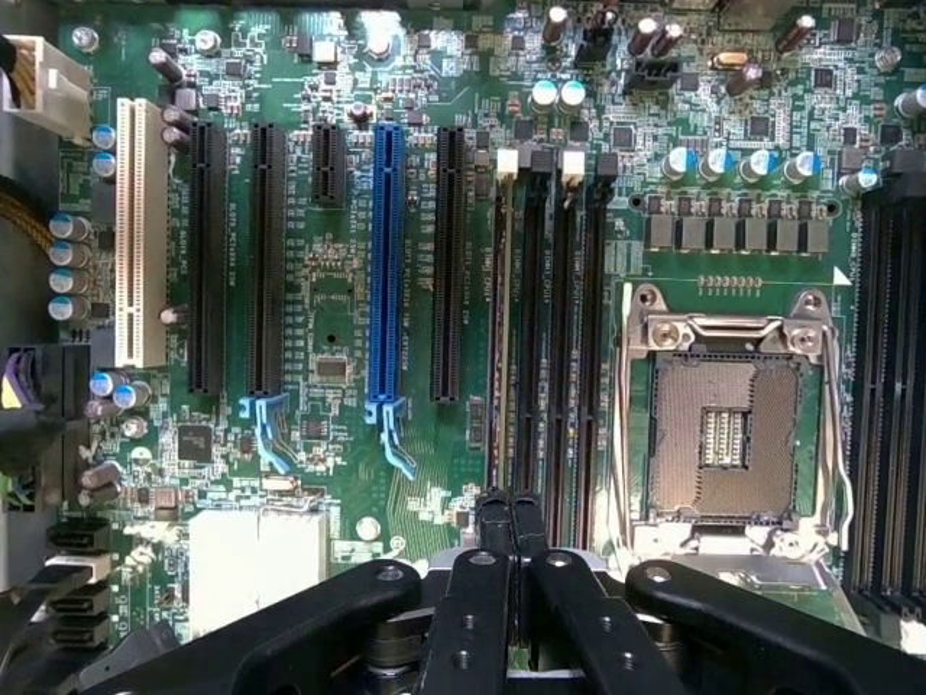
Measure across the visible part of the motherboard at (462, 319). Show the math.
Real size ≈ 27.3 cm
Edge pixels: (60, 322), (858, 318)
Apparent size = √((858 − 60)² + (322 − 318)²) = 798 px
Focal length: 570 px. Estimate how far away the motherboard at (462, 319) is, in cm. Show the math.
Distance = focal length × real size / apparent size = 570 × 27.3 / 798 = 19.5 cm
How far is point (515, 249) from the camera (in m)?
0.191
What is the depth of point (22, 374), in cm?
16.4
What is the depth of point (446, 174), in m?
0.183
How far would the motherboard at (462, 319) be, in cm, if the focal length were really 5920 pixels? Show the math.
Distance = focal length × real size / apparent size = 5920 × 27.3 / 798 = 202.5 cm
